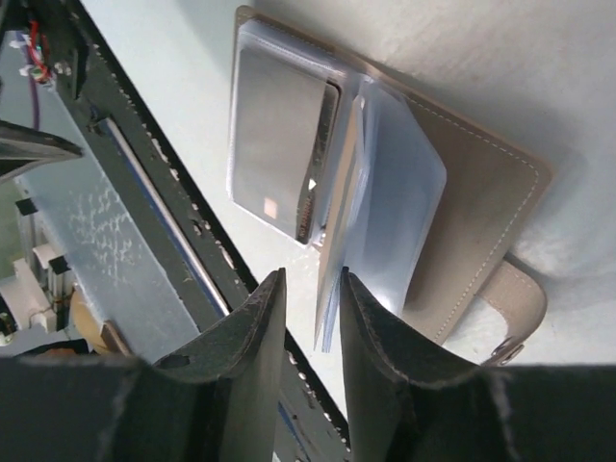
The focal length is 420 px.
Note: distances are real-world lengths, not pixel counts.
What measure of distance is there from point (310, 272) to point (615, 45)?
0.177m

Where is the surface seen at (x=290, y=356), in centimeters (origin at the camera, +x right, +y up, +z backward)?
(-1.3, -9.1, -30.0)

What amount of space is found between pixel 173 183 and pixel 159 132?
40mm

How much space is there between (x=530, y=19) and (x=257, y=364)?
0.125 meters

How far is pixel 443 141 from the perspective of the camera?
14.9cm

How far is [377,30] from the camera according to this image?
0.158 metres

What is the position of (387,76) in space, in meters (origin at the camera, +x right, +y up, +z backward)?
(0.031, 0.059, -0.159)

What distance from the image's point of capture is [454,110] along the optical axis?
0.148 m

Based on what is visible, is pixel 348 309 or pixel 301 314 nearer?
pixel 348 309

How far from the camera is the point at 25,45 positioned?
1.390ft

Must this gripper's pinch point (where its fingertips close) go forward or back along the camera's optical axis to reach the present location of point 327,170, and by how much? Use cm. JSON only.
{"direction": "forward", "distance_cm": 3.6}

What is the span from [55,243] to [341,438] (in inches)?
25.75

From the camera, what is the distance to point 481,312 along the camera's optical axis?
6.74 inches

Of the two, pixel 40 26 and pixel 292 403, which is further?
pixel 40 26

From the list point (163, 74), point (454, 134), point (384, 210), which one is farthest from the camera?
point (163, 74)

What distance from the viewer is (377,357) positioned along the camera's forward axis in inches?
2.89

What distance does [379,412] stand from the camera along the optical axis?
0.060 metres

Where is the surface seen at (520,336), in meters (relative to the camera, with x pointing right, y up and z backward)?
(0.084, -0.042, -0.162)

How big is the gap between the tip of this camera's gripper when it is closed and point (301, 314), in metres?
0.126

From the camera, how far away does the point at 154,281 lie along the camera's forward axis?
17.13 inches

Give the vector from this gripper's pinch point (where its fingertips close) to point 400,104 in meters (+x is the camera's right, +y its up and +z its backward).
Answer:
(0.033, 0.063, -0.002)

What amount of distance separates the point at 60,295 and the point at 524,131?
0.896m

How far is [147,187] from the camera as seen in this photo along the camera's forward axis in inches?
14.46

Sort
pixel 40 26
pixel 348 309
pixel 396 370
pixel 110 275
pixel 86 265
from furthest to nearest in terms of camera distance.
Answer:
pixel 86 265 → pixel 110 275 → pixel 40 26 → pixel 348 309 → pixel 396 370

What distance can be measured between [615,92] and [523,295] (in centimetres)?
7.6

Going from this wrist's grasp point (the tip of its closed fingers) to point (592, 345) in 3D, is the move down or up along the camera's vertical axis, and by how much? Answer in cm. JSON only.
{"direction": "down", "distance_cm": 2.4}

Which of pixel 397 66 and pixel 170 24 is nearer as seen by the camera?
pixel 397 66
